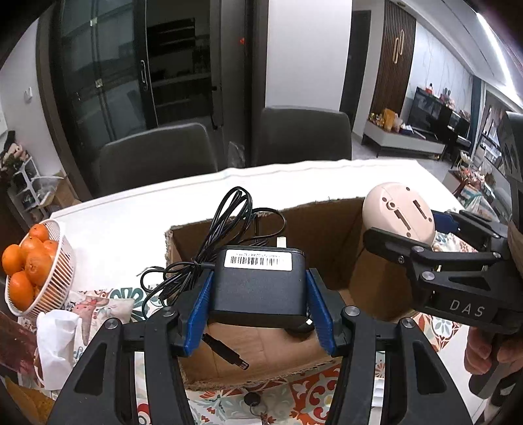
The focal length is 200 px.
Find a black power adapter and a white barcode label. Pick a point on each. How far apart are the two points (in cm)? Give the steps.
Black power adapter: pixel (258, 285), depth: about 9.9 cm
White barcode label: pixel (237, 259), depth: about 10.6 cm
Offset in the image plane: about 1.7 cm
Depth offset = 10.6 - 9.9 = 0.7 cm
Straight-line distance = sqrt(offset in the image plane^2 + depth offset^2) = sqrt(1.7^2 + 0.7^2) = 1.8 cm
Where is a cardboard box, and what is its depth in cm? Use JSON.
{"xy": [327, 230], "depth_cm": 25.0}
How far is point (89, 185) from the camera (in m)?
1.236
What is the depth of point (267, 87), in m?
1.055
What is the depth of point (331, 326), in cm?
6.8
